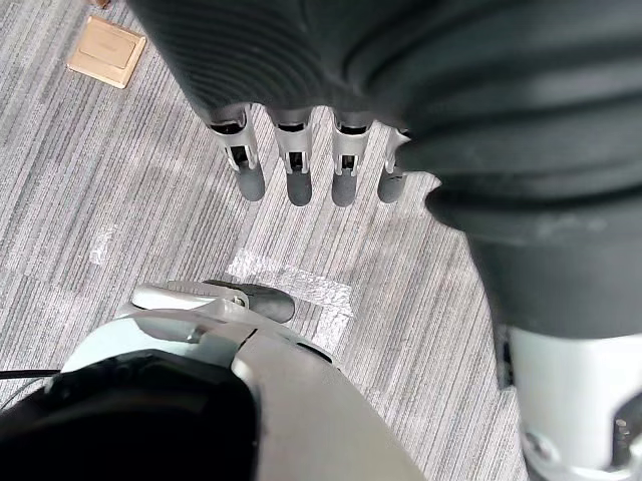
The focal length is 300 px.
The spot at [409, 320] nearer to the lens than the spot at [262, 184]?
no
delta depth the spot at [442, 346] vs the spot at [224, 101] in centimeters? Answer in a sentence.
Subtracting the depth of the spot at [224, 101] from that of the spot at [442, 346] gives 52 centimeters.
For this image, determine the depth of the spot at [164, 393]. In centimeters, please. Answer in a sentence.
From the viewpoint of this photo, the spot at [164, 393] is 11 centimeters away.
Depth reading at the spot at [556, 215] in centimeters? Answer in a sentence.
The distance between the lens and the spot at [556, 215] is 5 centimeters.
